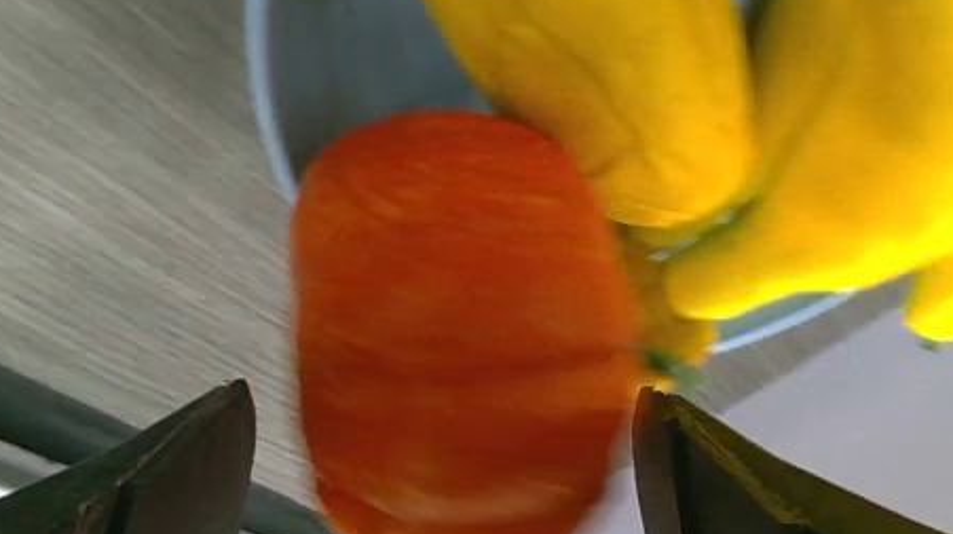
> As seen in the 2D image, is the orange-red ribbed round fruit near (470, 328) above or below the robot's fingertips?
Above
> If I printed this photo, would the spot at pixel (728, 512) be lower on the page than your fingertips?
Yes
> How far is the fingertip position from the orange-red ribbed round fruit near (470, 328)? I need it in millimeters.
Around 27 millimeters
